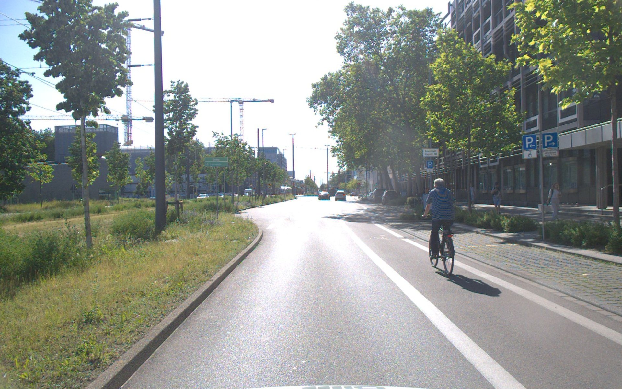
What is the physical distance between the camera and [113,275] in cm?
922

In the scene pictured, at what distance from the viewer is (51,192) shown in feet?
248

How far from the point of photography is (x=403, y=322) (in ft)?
20.8

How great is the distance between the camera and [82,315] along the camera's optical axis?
6.19 meters

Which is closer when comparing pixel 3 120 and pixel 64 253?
pixel 64 253

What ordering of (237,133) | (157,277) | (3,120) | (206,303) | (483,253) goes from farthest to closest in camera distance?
(3,120) > (237,133) > (483,253) > (157,277) > (206,303)

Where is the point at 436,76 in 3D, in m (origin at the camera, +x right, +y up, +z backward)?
(5.38, 4.89, -23.35)

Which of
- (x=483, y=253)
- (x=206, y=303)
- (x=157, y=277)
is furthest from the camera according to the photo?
(x=483, y=253)

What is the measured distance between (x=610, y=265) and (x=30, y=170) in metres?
75.4

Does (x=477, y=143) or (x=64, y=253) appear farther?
(x=477, y=143)

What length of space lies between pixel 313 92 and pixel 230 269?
3897 cm

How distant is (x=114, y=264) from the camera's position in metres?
10.1

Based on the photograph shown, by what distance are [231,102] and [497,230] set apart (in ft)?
96.2

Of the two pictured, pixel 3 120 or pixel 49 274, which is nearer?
pixel 49 274

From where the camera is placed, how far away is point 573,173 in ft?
97.1

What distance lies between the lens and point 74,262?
973cm

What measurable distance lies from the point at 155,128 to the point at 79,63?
8692 millimetres

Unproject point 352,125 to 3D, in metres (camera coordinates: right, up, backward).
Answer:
(3.38, 5.74, -48.04)

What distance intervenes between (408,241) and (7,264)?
11.7 meters

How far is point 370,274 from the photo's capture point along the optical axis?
32.6 ft

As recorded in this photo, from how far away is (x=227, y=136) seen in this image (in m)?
40.0

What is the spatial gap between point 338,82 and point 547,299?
3821 cm

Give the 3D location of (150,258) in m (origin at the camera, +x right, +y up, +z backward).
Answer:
(-3.49, -1.35, -11.00)
